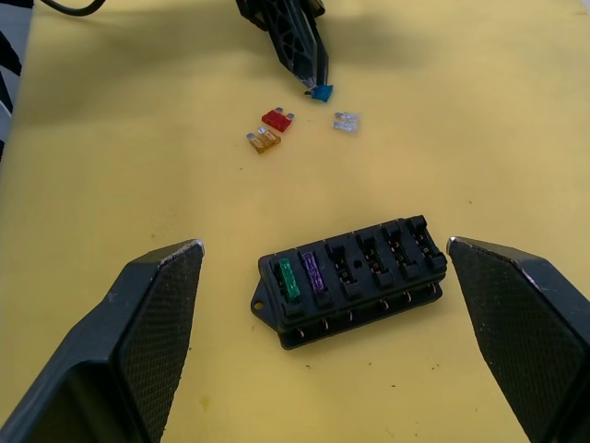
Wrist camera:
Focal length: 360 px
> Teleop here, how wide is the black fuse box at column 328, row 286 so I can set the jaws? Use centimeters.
About 5 centimeters.
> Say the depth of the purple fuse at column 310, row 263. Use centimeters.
About 18 centimeters.
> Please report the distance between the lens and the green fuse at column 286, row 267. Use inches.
About 7 inches.
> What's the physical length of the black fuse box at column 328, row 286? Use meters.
About 0.10 meters.
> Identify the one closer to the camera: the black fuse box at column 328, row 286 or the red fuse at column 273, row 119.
The black fuse box.
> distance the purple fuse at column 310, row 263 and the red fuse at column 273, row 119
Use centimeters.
About 12 centimeters.
